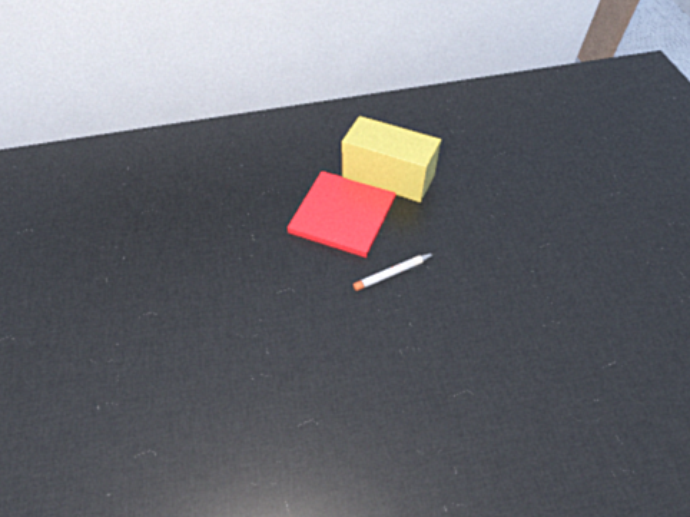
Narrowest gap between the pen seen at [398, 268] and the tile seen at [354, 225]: 2.9 cm
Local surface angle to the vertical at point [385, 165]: 0°
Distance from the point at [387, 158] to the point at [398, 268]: 13.2 cm
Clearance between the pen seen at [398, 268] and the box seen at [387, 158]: 8.1 cm
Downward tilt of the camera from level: 53°
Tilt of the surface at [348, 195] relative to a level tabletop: 0°
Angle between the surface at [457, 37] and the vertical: 0°
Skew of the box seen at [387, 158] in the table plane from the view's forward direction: 64°
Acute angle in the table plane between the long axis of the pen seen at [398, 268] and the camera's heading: 64°
